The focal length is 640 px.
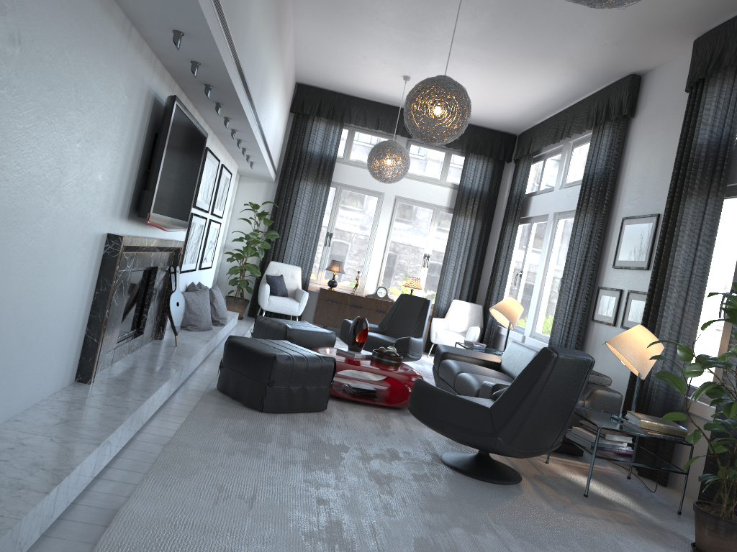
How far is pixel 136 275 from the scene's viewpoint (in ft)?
13.2

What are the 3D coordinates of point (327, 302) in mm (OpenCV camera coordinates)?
(-539, 687, 8455)

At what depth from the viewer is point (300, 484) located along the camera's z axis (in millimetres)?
2875

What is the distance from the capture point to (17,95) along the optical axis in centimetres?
201

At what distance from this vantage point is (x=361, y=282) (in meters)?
8.99

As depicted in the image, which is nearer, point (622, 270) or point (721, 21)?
point (721, 21)

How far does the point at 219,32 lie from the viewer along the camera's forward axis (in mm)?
2973

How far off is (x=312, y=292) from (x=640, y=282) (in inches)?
189

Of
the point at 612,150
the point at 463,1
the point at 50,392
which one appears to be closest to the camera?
the point at 50,392

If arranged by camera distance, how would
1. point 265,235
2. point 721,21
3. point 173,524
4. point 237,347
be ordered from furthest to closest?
point 265,235 > point 721,21 > point 237,347 > point 173,524

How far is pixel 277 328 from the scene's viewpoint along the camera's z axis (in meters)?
5.57

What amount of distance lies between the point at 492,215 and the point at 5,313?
24.7 feet

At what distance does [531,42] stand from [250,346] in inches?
147

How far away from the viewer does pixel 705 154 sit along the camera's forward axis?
4488 millimetres

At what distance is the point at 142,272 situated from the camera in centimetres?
417

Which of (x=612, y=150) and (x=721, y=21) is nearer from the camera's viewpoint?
(x=721, y=21)

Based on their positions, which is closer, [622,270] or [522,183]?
[622,270]

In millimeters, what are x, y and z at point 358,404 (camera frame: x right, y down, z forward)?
(-78, 1145, 4742)

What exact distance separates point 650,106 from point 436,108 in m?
2.35

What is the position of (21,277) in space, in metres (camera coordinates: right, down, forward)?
(-1.27, 0.10, 2.33)

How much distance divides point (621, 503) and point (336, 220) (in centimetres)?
595

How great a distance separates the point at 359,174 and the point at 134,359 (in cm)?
548

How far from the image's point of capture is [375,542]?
241 cm
